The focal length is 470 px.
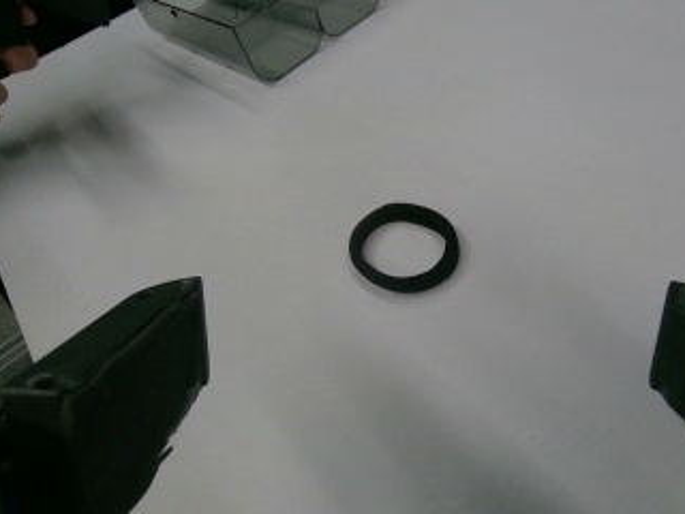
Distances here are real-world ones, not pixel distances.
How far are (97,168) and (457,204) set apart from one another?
257 millimetres

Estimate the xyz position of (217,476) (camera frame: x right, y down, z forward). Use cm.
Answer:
(-4.3, 7.7, 16.7)

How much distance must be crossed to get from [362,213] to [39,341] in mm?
172

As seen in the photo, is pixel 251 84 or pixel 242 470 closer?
pixel 242 470

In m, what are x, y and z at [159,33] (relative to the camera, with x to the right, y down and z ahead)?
(-0.162, -0.200, 0.428)

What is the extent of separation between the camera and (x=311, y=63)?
32.8cm

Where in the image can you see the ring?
(405, 283)

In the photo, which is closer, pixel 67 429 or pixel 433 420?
pixel 67 429

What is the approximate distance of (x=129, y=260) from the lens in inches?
10.18

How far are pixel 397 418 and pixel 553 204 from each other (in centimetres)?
10.7

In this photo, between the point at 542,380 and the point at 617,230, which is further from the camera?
the point at 617,230

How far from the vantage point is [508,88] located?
0.241 m

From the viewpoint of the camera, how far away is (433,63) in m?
0.279

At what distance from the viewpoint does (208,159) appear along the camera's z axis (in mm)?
294

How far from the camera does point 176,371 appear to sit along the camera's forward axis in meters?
0.075

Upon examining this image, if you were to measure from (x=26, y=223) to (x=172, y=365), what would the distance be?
1.001 feet

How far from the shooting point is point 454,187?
0.211 meters

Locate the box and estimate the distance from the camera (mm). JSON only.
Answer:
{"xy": [268, 41], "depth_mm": 311}

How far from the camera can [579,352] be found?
0.486 feet
